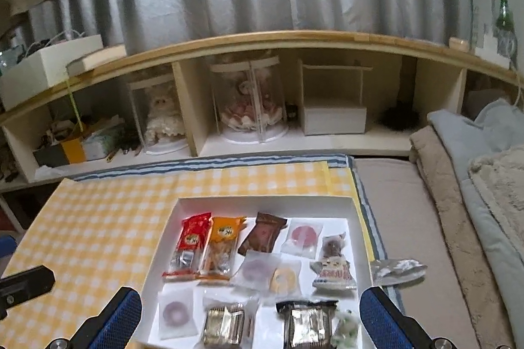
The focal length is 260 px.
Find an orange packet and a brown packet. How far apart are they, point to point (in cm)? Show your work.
Orange packet: pixel (222, 246), depth ~ 40.4 cm
Brown packet: pixel (260, 234), depth ~ 42.7 cm
Difference in the image plane ~ 6.2 cm
Depth difference = 42.7 - 40.4 = 2.3 cm
Total distance = sqrt(difference in the image plane**2 + depth difference**2) = sqrt(6.2**2 + 2.3**2) = 6.6 cm
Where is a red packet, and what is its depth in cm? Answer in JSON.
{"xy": [190, 242], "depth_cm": 41.4}
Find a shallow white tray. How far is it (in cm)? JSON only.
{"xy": [260, 200], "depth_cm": 44.6}
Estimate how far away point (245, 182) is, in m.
0.530
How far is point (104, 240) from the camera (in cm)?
46.1
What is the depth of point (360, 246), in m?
0.363
